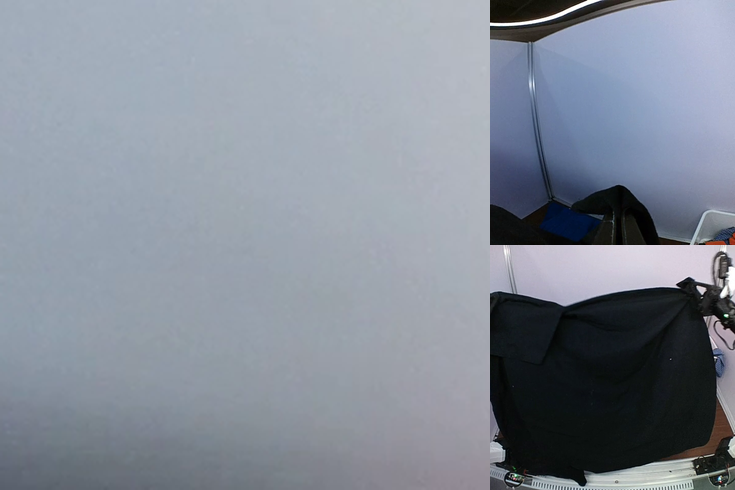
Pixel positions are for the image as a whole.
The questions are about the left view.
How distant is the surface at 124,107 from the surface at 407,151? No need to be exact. 26 centimetres
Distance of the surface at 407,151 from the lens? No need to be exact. 74 centimetres
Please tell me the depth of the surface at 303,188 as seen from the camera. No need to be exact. 72 centimetres
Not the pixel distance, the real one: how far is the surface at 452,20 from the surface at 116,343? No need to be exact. 41 centimetres
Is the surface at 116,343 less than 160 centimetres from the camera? yes
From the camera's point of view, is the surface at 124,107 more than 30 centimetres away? yes
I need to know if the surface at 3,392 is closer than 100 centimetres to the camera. yes
